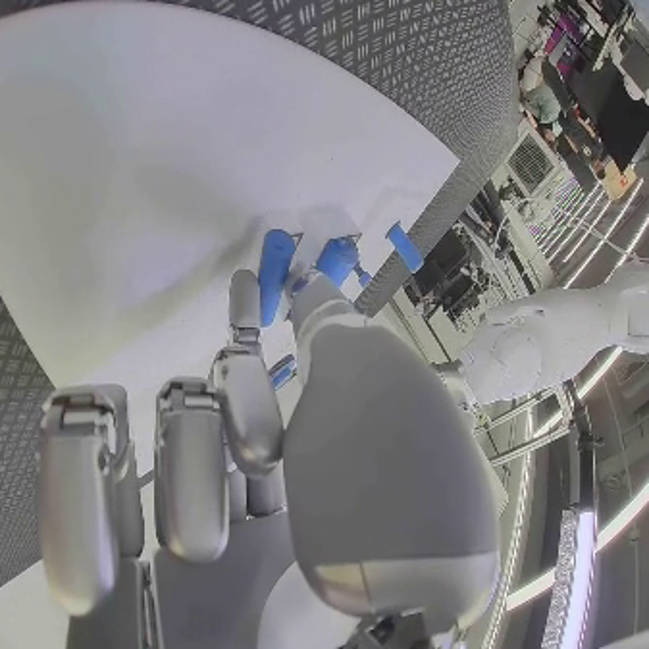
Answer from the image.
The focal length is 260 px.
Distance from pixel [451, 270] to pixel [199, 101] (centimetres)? Just about 182.2 cm.
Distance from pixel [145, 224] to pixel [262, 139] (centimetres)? Just about 5.3 cm.
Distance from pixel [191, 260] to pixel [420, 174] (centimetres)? Just about 21.9 cm.
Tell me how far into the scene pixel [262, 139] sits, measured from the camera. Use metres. Roughly 0.094 m.
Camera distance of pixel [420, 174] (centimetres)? Depth: 23.3 cm.
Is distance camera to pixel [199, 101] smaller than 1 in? no
